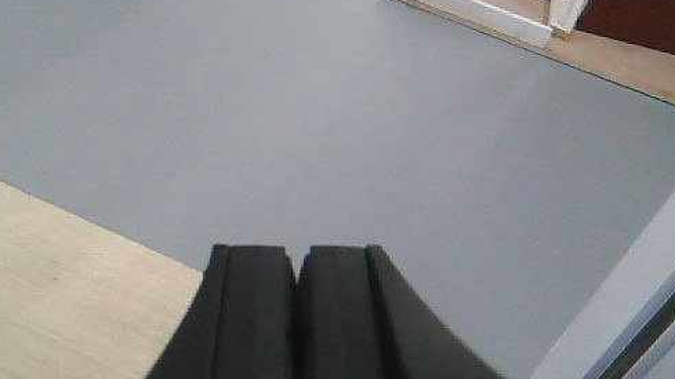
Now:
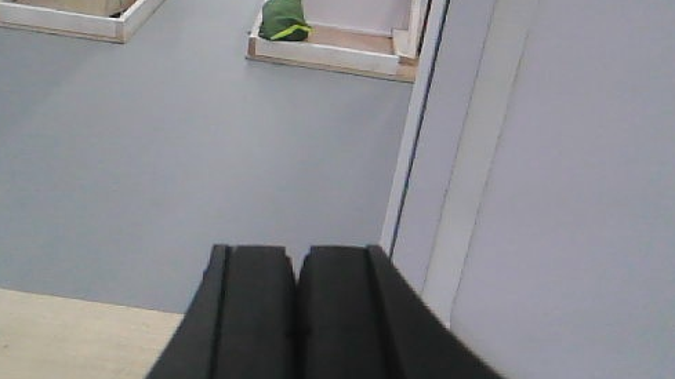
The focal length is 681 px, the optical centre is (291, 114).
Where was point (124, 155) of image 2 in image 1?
[225, 81]
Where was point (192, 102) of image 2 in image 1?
[310, 34]
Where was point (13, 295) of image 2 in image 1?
[75, 222]
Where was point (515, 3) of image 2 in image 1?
out of view
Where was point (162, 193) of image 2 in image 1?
[252, 137]
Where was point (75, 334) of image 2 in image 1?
[125, 284]
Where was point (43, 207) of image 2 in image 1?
[129, 124]
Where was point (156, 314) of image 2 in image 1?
hidden
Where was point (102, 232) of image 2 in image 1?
[181, 168]
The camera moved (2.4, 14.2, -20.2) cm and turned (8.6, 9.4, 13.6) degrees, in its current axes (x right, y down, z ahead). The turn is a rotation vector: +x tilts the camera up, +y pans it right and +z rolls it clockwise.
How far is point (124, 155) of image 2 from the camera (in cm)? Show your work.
Match in image 1: (225, 81)
Lens distortion: small
Corrected for the turn = (225, 81) rotated by (-8.6, -9.4, -13.6) degrees = (116, 214)
Parallax in y = 214 - 155 = 59 px
Pixels from centre = 214 - 114 = 100 px
Depth = (focal length * move down - pixels from centre * move ahead) / parallax = (681 * 14.2 - 100 * (-20.2)) / 59 = (9670.2 - (-2020)) / 59 = 11690.2 / 59 = 198.1 cm
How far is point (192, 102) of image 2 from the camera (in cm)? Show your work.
Match in image 1: (310, 34)
Lens distortion: small
Corrected for the turn = (310, 34) rotated by (-8.6, -9.4, -13.6) degrees = (191, 147)
Parallax in y = 147 - 102 = 45 px
Pixels from centre = 147 - 114 = 33 px
Depth = (focal length * move down - pixels from centre * move ahead) / parallax = (681 * 14.2 - 33 * (-20.2)) / 45 = (9670.2 - (-666.6)) / 45 = 10336.8 / 45 = 229.7 cm
